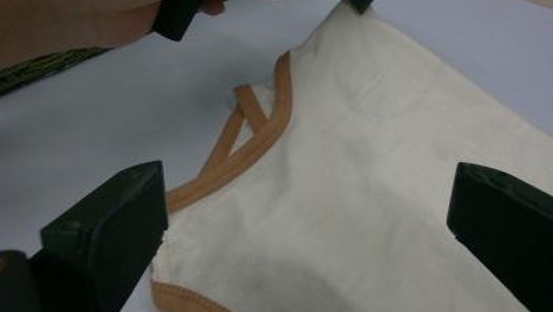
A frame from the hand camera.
### Measure how far the tan-brown binding at (256, 150) and pixel (448, 263) are from each other. (Unit: centimeters) A rough figure will do. Just the number.
12

### Is the tan-brown binding at (256, 150) at a shallower depth than pixel (426, 108)? Return a boolean.
True

### Along the viewing direction, how far away is pixel (366, 52) in centimeters? A rough figure will do. Just the number.
23

### Which has more distance from the camera: pixel (258, 116) or pixel (448, 263)?
pixel (258, 116)

### how far away is pixel (258, 116) from pixel (381, 230)
(Unit: centimeters) A rough figure will do. Just the number.
10

### Please identify which of pixel (381, 230) and pixel (56, 59) is nearest the camera.
pixel (381, 230)

